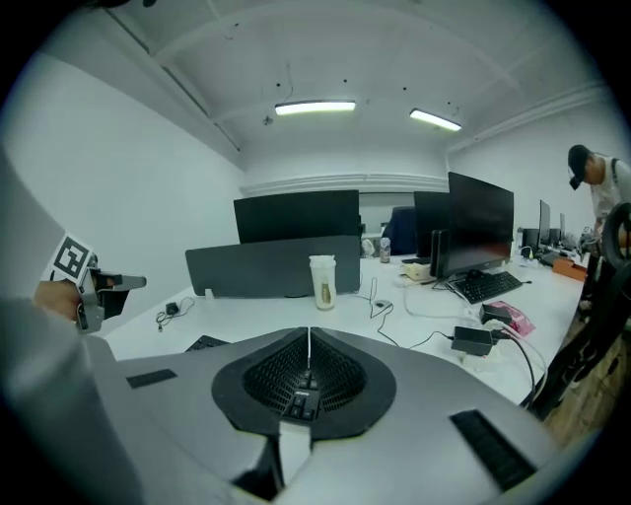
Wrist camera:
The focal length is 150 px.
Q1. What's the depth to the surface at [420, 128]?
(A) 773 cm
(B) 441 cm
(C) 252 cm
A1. C

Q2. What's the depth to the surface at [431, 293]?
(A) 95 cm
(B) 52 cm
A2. B

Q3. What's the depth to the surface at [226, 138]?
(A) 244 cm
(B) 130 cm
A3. A

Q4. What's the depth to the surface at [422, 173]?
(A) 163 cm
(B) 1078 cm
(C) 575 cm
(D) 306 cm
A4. D

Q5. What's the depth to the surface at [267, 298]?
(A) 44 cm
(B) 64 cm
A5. B

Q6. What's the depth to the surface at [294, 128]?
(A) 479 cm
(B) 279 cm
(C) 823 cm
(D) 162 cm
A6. B

